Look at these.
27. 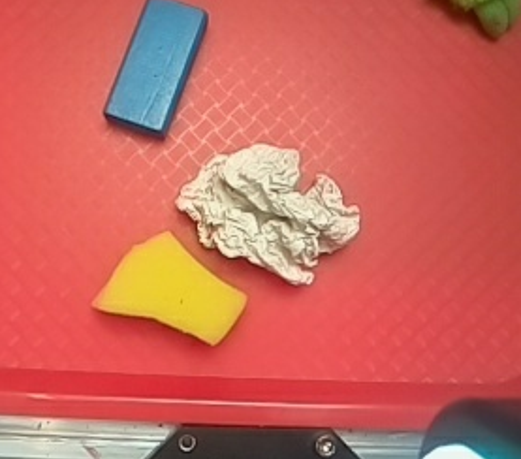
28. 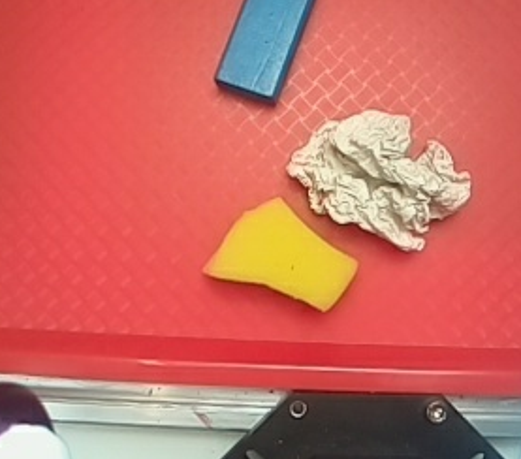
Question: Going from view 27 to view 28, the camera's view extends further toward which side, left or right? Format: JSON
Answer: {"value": "left"}

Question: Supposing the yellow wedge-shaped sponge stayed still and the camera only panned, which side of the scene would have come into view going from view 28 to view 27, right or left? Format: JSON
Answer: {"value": "right"}

